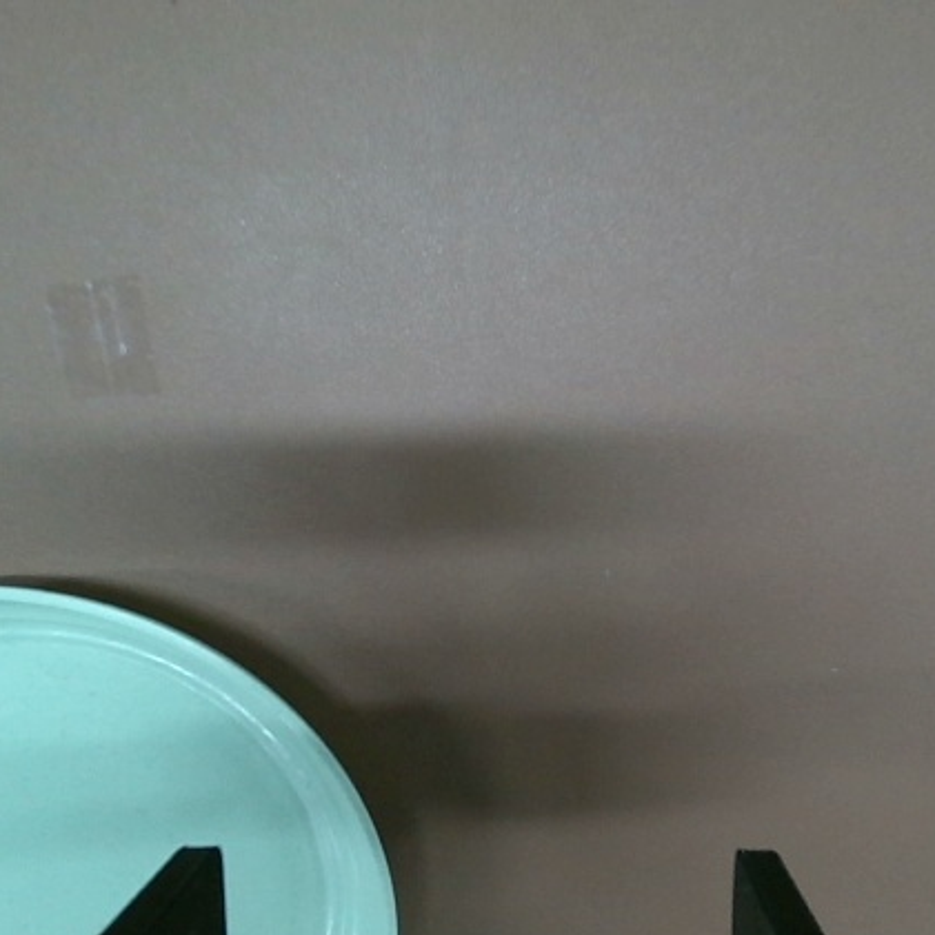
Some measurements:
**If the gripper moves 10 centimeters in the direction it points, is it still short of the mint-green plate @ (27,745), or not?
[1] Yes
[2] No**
[2]

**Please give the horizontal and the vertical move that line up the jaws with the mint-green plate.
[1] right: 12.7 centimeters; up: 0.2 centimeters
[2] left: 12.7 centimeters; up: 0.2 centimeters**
[2]

